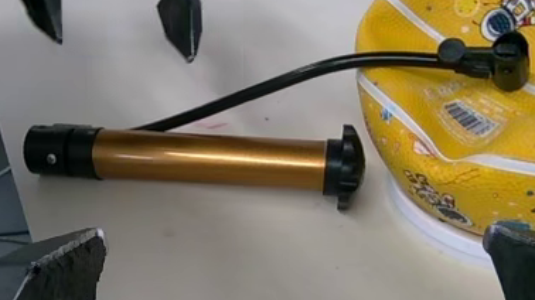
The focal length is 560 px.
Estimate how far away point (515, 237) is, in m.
0.094
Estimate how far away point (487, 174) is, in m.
0.243
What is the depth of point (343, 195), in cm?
30.5
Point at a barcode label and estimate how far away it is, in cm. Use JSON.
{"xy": [474, 122], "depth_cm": 26.9}
